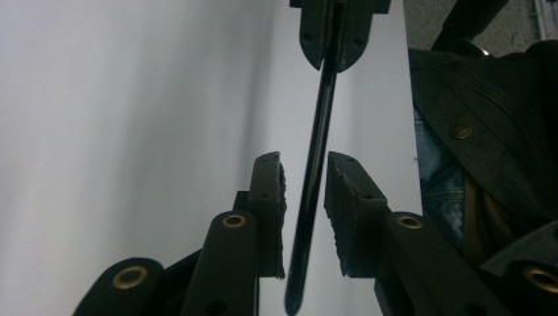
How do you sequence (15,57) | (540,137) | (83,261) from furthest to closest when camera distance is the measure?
(540,137) → (15,57) → (83,261)

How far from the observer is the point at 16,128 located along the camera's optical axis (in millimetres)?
184

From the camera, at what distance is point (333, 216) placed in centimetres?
9.6

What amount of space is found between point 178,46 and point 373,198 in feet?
0.593

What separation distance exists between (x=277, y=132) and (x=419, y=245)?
13.8 cm

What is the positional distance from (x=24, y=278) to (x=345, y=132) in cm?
21.5

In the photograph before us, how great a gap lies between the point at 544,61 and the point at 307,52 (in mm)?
314

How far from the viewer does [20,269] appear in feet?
0.550

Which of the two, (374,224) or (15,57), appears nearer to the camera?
(374,224)

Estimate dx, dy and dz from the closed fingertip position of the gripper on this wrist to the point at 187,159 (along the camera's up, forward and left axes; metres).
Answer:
(0.006, 0.071, 0.069)

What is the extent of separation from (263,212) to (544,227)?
0.241 metres

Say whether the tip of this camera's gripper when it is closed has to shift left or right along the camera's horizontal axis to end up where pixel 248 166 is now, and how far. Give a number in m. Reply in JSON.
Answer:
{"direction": "left", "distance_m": 0.030}

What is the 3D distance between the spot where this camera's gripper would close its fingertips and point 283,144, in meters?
0.078

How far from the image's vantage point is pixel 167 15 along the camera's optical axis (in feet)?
0.674

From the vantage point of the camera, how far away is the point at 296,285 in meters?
0.089

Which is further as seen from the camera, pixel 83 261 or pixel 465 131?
pixel 465 131

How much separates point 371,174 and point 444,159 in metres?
0.139

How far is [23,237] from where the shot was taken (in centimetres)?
17.1

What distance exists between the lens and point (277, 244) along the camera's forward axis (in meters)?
0.079

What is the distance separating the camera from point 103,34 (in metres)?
0.200

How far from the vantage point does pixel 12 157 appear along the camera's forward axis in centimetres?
18.0

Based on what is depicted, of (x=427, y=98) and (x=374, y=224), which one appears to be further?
(x=427, y=98)

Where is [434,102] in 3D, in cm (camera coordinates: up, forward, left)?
(5.7, 28.9, -15.8)

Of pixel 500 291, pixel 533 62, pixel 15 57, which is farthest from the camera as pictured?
pixel 533 62

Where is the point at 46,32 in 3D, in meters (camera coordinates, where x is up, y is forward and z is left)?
(0.088, 0.199, 0.163)

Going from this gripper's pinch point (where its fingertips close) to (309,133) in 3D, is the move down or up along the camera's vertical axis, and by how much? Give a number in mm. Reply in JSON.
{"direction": "up", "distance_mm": 24}

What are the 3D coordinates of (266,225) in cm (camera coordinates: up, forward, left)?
(-1.8, 7.7, 0.3)
